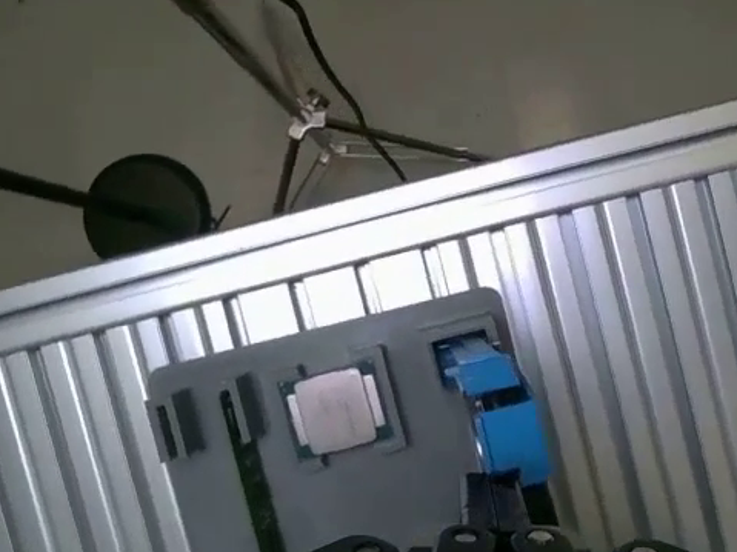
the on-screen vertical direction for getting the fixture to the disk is down
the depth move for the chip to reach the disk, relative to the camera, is closer
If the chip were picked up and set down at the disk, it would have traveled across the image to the right.
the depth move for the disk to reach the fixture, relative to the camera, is farther
